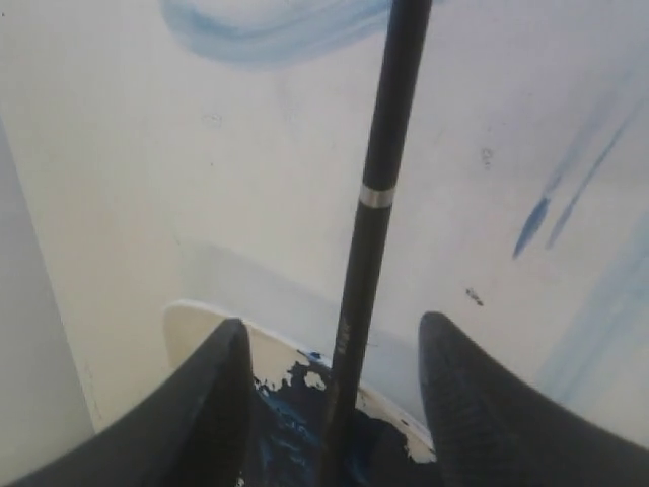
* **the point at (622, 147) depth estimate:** 13.1 cm
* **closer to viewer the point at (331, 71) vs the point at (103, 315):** the point at (331, 71)
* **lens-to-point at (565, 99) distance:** 13.7 cm
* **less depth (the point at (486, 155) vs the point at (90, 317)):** the point at (486, 155)
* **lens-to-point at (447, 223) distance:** 17.3 cm
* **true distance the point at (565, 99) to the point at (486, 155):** 2.8 cm
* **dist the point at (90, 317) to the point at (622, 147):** 44.0 cm
